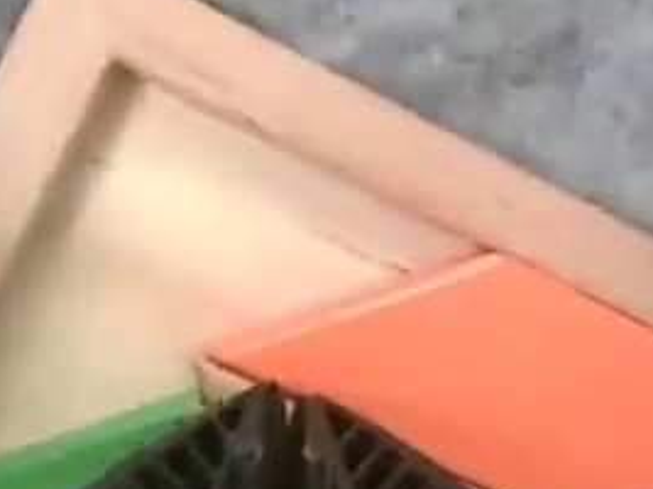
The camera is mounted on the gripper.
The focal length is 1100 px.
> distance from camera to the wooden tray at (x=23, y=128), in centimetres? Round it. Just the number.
12
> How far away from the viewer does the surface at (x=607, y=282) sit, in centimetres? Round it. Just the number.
13
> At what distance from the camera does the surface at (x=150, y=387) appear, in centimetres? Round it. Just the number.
13
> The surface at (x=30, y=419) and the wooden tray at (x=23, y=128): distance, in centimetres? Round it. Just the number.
3
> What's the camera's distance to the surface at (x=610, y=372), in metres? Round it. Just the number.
0.13
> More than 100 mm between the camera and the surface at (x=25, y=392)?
Yes
